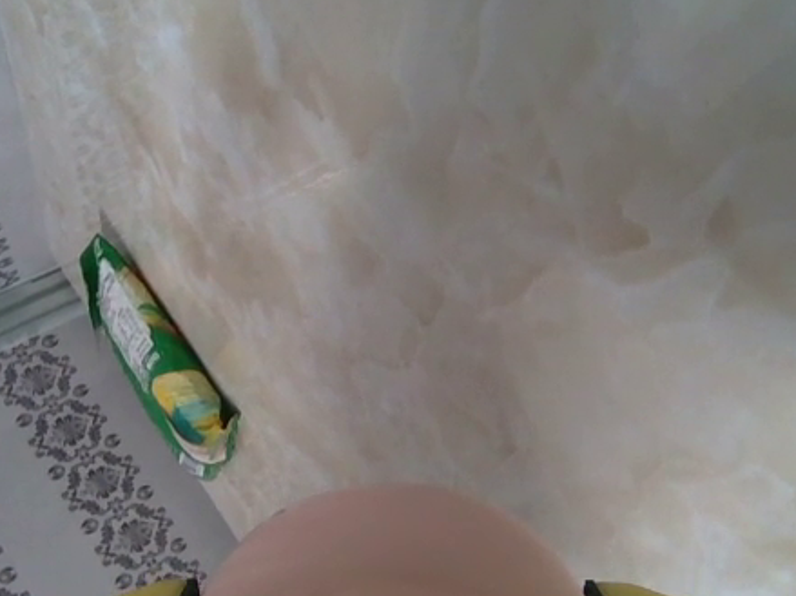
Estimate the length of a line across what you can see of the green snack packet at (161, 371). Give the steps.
Real size: about 15.6 cm
Edges: (80, 259), (226, 460)
Apparent size = sqrt((226 - 80)^2 + (460 - 259)^2) = 248 px
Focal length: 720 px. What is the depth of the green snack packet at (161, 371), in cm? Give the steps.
Depth = focal length * real size / apparent size = 720 * 15.6 / 248 = 45.3 cm
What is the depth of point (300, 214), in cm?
23.4
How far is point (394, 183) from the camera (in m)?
0.185
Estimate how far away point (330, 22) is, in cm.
17.3
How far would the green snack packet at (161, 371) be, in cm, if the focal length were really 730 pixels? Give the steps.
Depth = focal length * real size / apparent size = 730 * 15.6 / 248 = 45.9 cm
